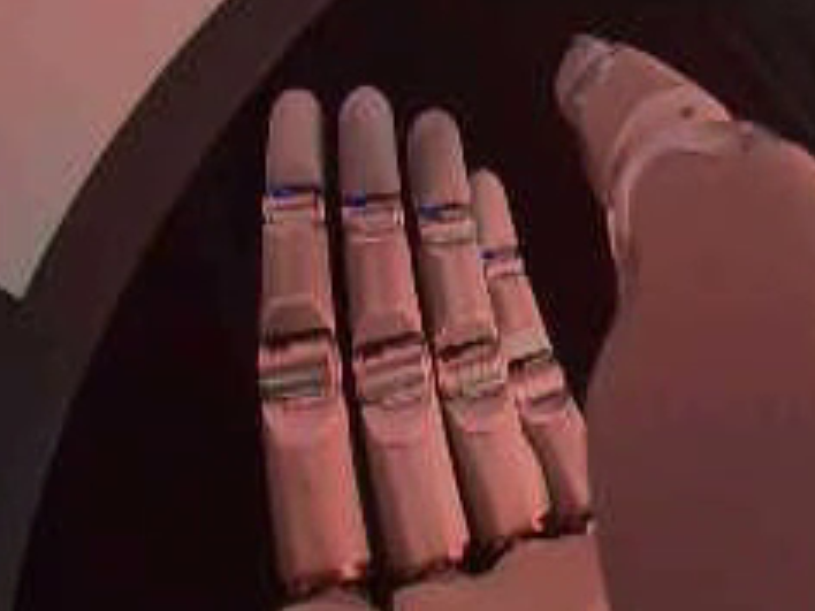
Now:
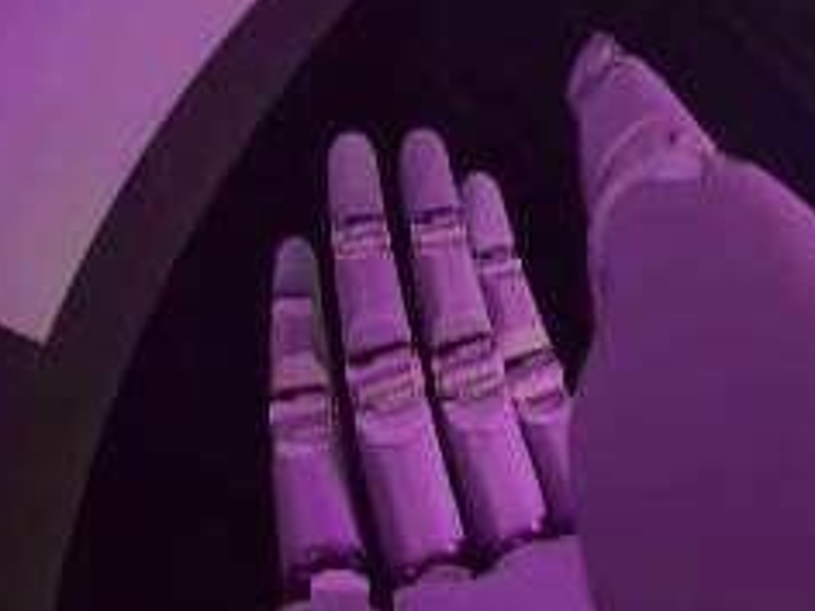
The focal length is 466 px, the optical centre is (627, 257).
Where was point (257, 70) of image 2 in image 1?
[243, 50]
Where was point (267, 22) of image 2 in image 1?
[255, 3]
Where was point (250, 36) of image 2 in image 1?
[237, 15]
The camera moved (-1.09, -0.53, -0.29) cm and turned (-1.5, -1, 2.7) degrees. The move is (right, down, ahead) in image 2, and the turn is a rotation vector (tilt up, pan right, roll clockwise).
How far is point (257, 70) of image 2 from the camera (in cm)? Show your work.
Match in image 1: (243, 50)
Lens distortion: too large to triangulate
Depth by eye ≈ 21.8 cm
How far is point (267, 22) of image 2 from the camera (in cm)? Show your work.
Match in image 1: (255, 3)
Lens distortion: too large to triangulate
Depth by eye ≈ 21.1 cm
